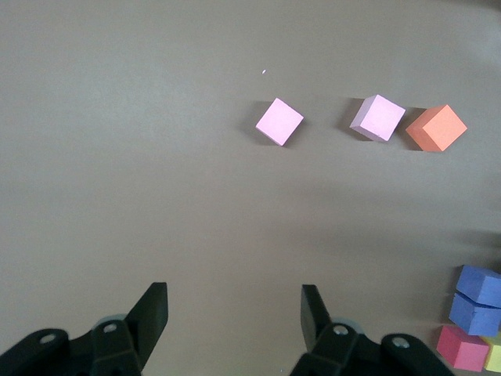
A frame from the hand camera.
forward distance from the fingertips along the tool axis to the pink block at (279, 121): 15 in
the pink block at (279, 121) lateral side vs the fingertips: right
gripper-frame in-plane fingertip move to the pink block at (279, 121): right 2 in; up 6 in
